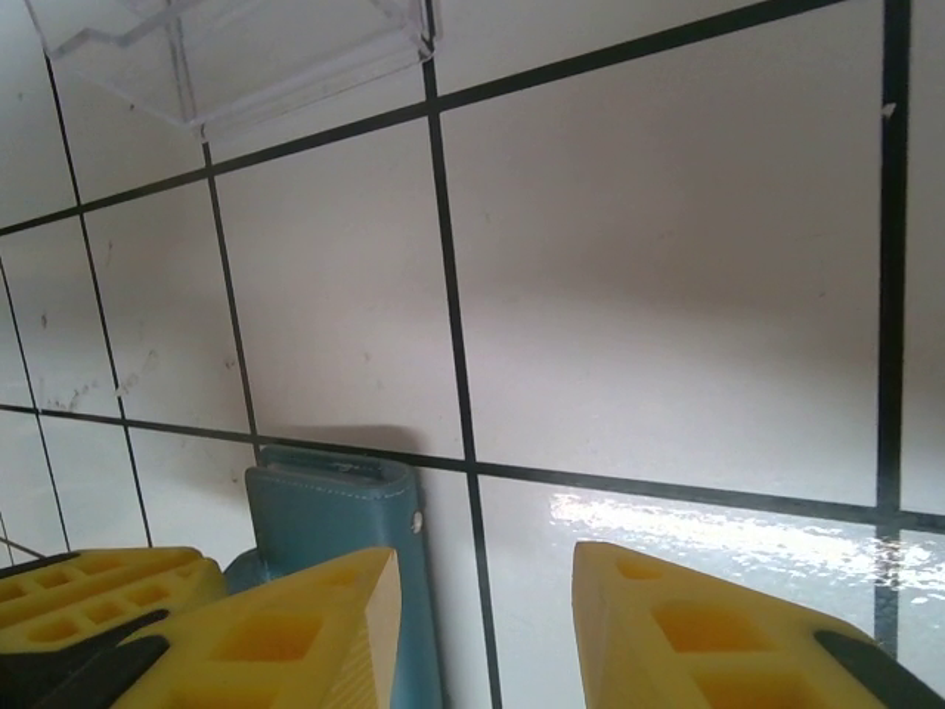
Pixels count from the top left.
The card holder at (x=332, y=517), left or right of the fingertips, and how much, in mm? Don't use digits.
left: forty-five millimetres
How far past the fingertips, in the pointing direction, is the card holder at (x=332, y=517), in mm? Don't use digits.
sixty-nine millimetres
